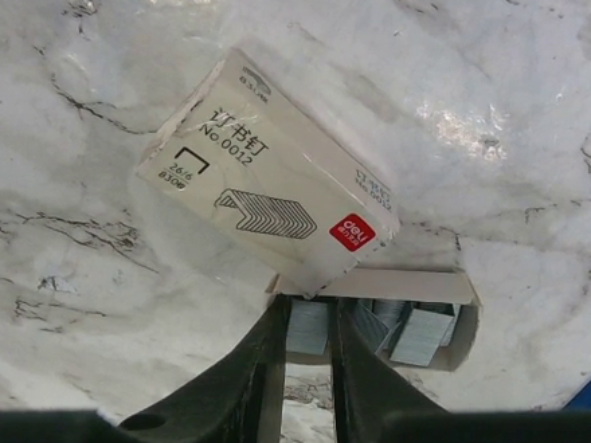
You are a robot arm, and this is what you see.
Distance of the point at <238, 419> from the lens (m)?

About 0.076 meters.

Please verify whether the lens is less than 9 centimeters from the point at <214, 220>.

No.

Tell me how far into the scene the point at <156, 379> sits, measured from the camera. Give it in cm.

About 18.7 centimeters.

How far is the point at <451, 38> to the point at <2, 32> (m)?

About 0.097 meters.

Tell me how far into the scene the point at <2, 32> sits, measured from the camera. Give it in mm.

About 119 millimeters.

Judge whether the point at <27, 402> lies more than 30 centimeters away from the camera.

No.

